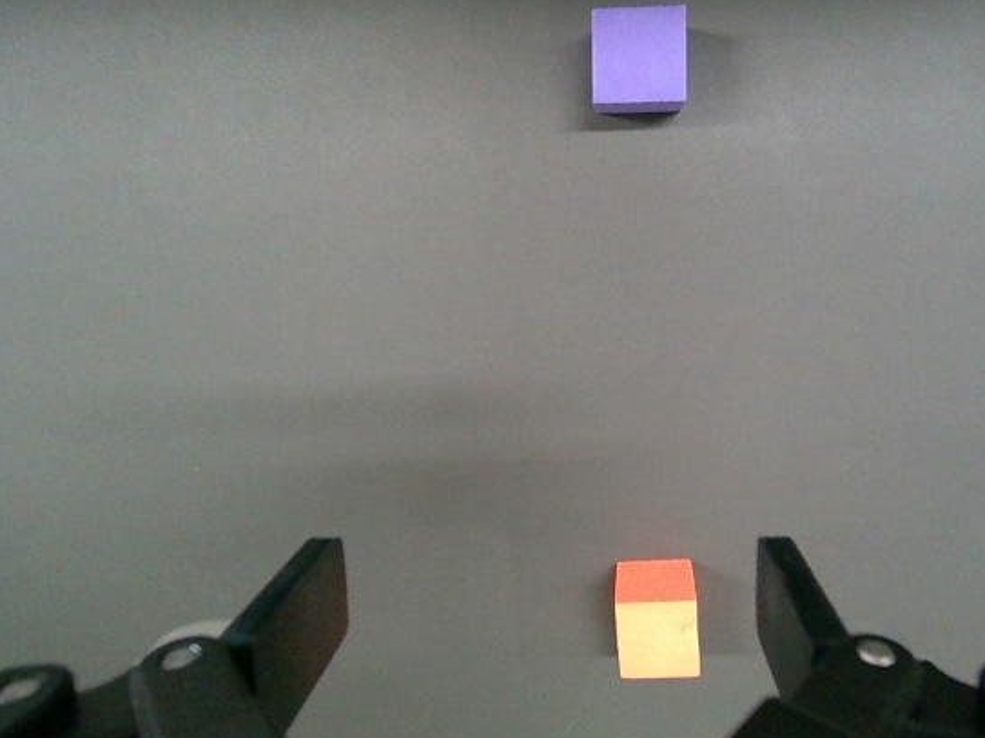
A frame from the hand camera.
If a horizontal line swept down the image from its top edge, which would it touch first, the purple block at (637, 40) or the orange block at (657, 610)?
1. the purple block 2. the orange block
Answer:
1
In image coordinates where y increases downward, which object has the smaller y value: the purple block at (637, 40) or the orange block at (657, 610)?
1. the orange block 2. the purple block
Answer:
2
With col = 1 - int(2 * x / width), which index would the orange block at (657, 610) get, column 1 or column 0?
1. column 0 2. column 1
Answer:
1
